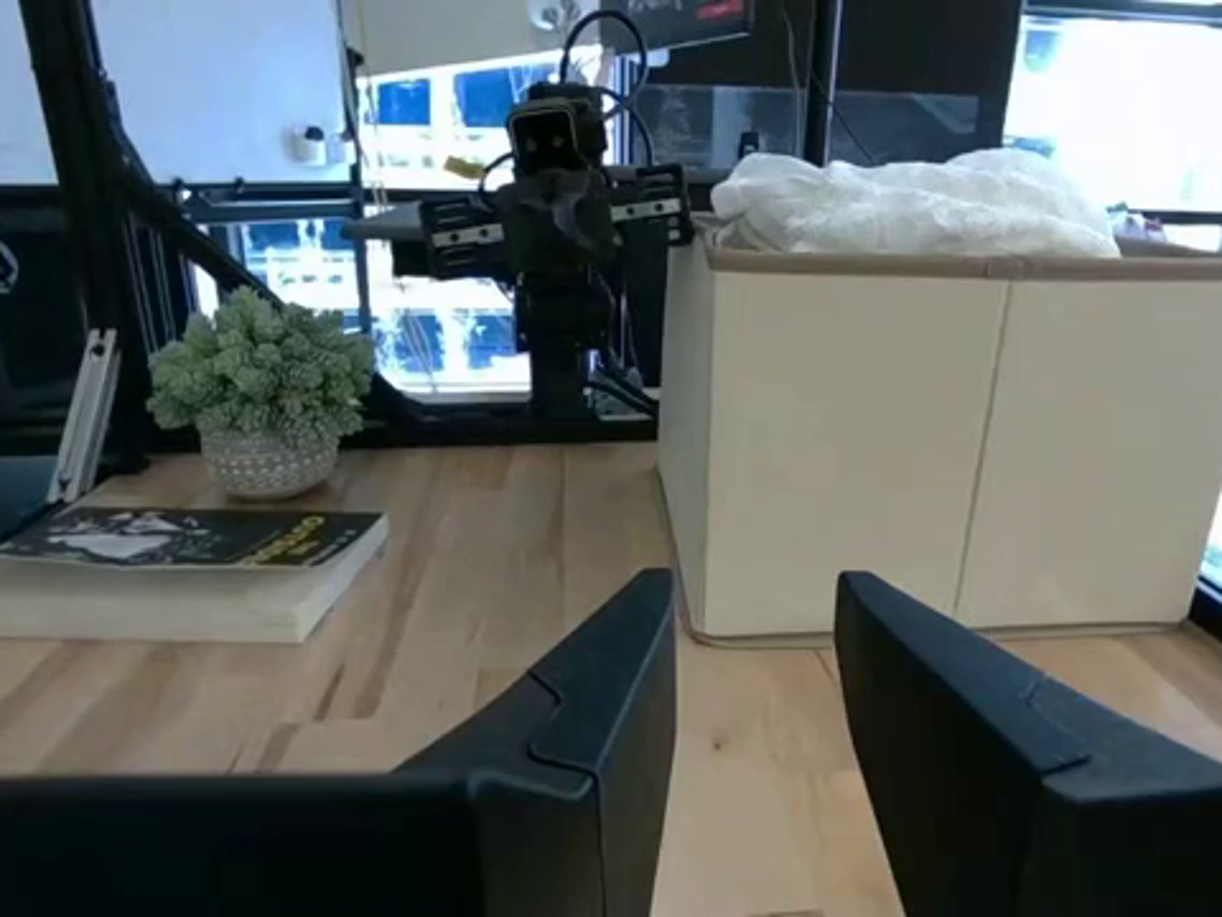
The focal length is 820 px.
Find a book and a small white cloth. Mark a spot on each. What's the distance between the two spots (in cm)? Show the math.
Book: at (146, 538), depth ≈ 51.2 cm
Small white cloth: at (983, 205), depth ≈ 43.1 cm
Offset across the image ≈ 52.9 cm
Depth offset = 51.2 - 43.1 = 8.1 cm
Distance = √(offset across the image² + depth offset²) = √(52.9² + 8.1²) = 53.5 cm
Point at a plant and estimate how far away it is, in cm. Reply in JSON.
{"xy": [266, 370], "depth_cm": 57.5}
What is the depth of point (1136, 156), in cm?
379.8
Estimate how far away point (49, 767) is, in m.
0.345
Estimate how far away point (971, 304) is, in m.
0.418
